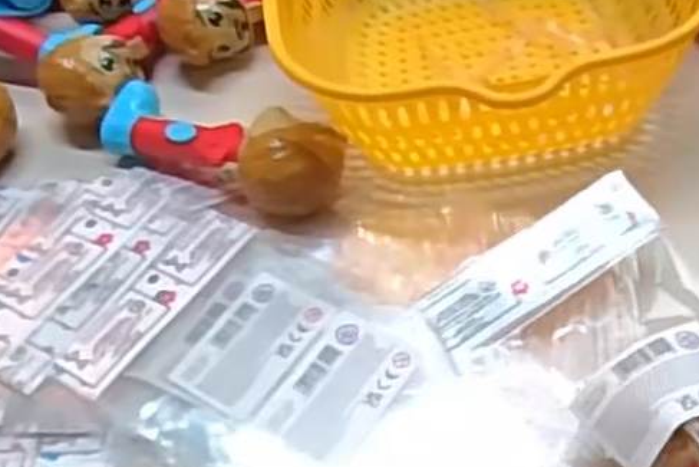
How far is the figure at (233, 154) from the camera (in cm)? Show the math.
Endpoints: (110, 101), (340, 189)
Actual size ≈ 11.3 cm
Apparent size = √((340 − 110)² + (189 − 101)²) = 246 px
Focal length ≈ 1000 px
Distance = focal length × actual size ÷ apparent size = 1000 × 11.3 ÷ 246 = 45.9 cm
